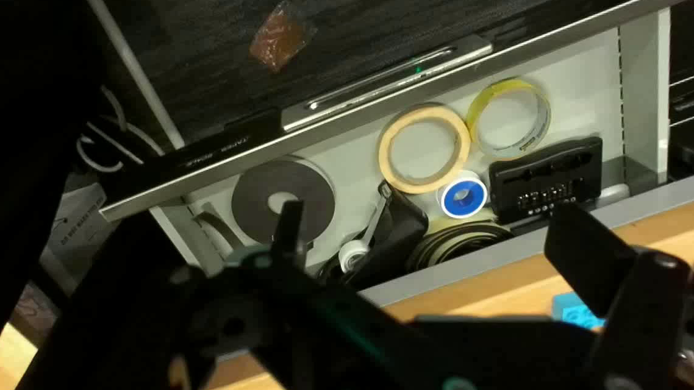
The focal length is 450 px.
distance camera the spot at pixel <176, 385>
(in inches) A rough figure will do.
3
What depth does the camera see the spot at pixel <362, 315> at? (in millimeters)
87
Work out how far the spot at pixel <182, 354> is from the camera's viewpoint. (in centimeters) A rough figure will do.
9
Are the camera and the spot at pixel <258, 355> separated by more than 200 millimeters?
nope
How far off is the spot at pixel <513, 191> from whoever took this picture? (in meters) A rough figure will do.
0.53
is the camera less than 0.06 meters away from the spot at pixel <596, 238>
nope
